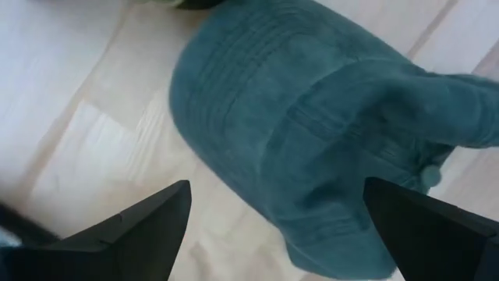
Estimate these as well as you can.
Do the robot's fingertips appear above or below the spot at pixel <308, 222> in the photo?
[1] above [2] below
1

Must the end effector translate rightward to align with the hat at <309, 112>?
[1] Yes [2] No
1

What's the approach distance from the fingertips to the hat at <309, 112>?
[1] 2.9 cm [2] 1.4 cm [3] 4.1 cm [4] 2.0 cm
3

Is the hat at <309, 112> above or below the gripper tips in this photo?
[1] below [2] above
2

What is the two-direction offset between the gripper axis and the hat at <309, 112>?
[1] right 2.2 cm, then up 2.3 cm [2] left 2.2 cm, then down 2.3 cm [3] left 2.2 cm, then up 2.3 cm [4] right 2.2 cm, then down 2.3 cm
1

